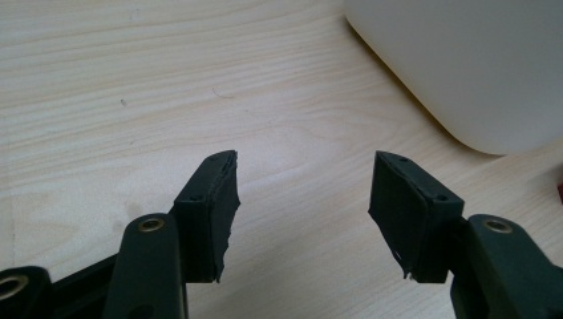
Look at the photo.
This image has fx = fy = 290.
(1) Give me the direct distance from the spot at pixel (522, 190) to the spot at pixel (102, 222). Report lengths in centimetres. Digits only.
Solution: 22.4
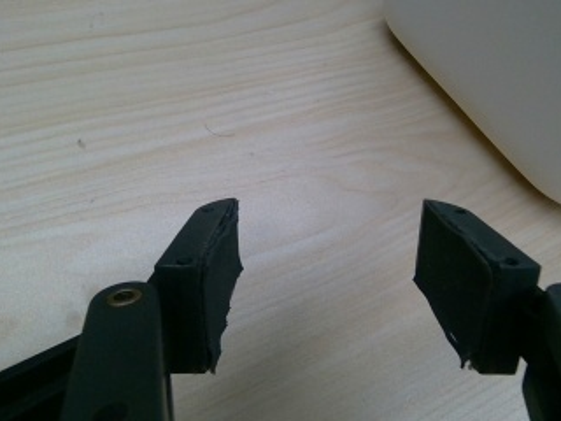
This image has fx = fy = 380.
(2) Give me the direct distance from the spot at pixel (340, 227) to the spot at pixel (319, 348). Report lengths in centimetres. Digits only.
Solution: 4.7
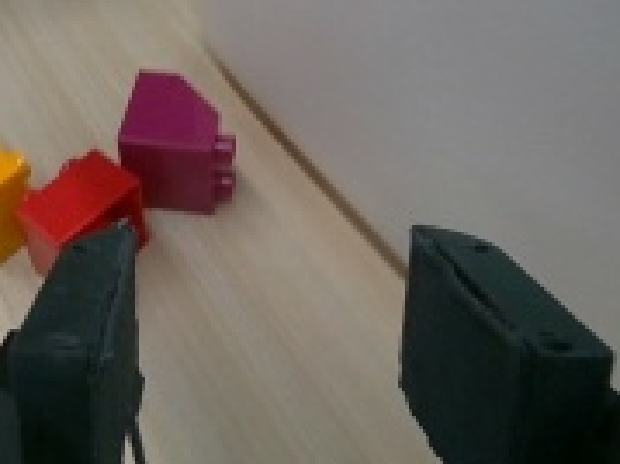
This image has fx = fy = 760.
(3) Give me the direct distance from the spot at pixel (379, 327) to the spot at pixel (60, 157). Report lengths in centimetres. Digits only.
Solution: 12.2
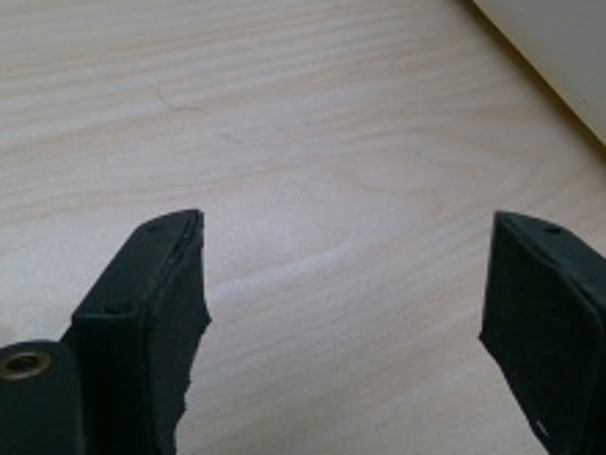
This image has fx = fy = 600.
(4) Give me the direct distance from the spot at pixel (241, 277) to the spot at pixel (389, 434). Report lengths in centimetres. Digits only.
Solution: 5.2
